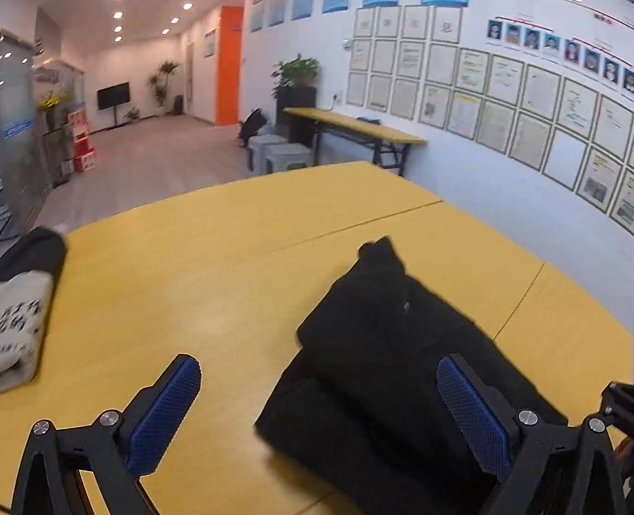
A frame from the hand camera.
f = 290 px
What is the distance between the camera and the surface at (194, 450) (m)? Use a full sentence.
The estimated depth of the surface at (194, 450) from the camera is 0.30 meters.

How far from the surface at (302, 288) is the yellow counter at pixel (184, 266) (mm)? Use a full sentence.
Going straight from the yellow counter at pixel (184, 266) to the surface at (302, 288) covers 277 millimeters.

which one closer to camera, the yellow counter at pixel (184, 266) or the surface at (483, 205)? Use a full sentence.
The nearer to the camera, of the yellow counter at pixel (184, 266) and the surface at (483, 205), is the yellow counter at pixel (184, 266).

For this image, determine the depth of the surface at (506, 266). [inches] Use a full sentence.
In camera coordinates, the surface at (506, 266) has a depth of 30 inches.

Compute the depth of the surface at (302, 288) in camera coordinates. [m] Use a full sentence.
From the lens, the surface at (302, 288) is about 0.59 meters away.

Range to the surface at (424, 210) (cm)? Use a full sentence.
The surface at (424, 210) is at a depth of 100 centimeters.

